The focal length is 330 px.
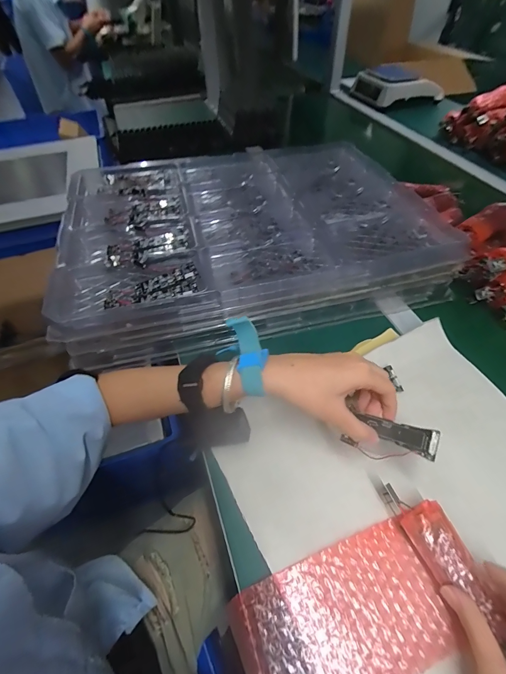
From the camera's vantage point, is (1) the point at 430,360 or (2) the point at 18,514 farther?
(1) the point at 430,360

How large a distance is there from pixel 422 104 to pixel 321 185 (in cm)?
78.8

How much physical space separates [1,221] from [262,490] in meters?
0.75

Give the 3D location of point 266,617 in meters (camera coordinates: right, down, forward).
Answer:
(0.011, 0.226, 0.266)

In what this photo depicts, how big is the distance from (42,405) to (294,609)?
275 mm

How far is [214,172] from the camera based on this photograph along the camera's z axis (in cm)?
64.1

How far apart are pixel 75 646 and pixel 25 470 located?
0.497 feet

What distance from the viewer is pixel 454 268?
1.514 feet

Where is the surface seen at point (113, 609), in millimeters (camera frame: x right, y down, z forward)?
(-169, 331, 405)

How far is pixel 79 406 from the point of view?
0.31 m

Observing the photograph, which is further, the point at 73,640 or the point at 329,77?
the point at 329,77

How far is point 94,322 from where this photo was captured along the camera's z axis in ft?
1.27

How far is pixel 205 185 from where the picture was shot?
582mm

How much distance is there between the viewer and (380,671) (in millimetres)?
241

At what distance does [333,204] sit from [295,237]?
120 mm

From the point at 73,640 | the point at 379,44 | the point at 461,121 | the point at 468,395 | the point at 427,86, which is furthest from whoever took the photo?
the point at 379,44

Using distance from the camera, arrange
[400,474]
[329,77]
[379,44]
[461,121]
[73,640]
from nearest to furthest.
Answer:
1. [73,640]
2. [400,474]
3. [461,121]
4. [329,77]
5. [379,44]

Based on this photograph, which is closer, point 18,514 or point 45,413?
point 18,514

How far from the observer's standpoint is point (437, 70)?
1.34 meters

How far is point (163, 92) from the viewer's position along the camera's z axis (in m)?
1.15

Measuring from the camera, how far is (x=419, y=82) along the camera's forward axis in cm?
100.7

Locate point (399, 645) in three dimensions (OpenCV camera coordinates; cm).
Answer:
(11.2, 23.6, 25.1)

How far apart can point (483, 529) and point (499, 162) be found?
851 millimetres
